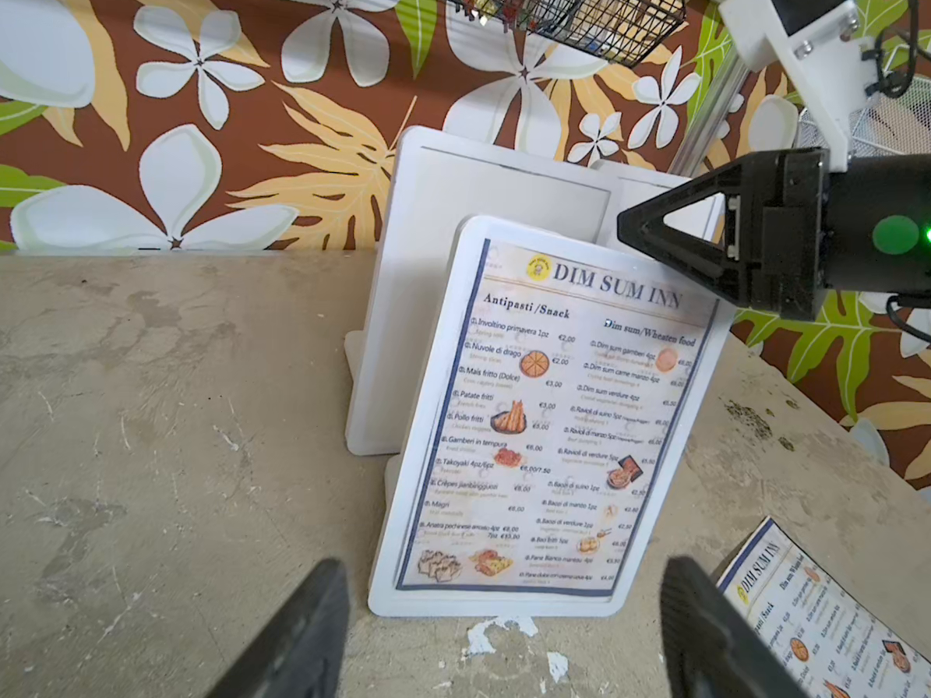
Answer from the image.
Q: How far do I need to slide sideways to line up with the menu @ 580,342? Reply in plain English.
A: The side offset from the fingertips to the menu @ 580,342 works out to 0.037 m to the right.
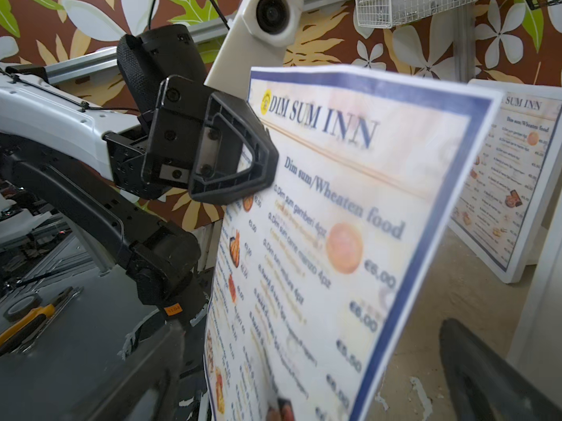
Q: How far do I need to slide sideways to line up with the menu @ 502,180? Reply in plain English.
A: The side offset from the fingertips to the menu @ 502,180 works out to 0.242 m to the right.
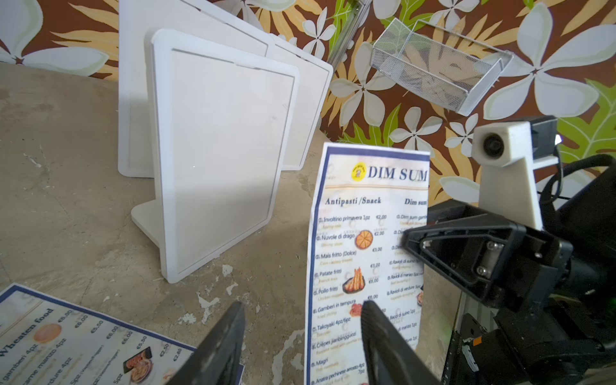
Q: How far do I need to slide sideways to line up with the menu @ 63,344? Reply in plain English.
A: The side offset from the fingertips to the menu @ 63,344 works out to 0.190 m to the left.
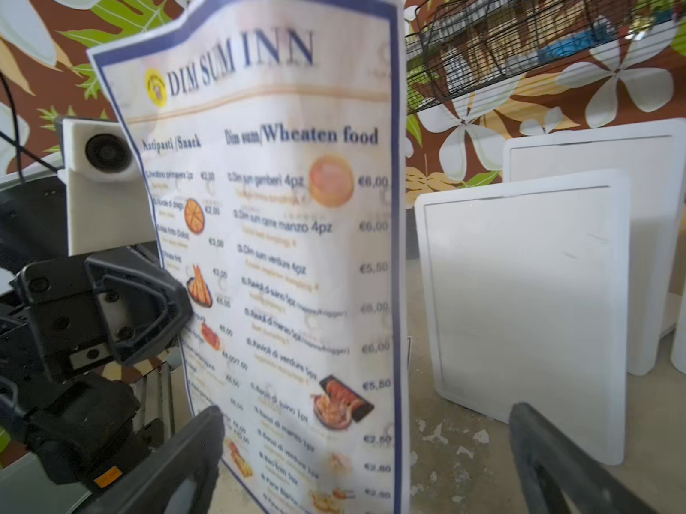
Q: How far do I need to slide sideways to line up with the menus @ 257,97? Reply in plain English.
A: The side offset from the fingertips to the menus @ 257,97 works out to 0.028 m to the left.
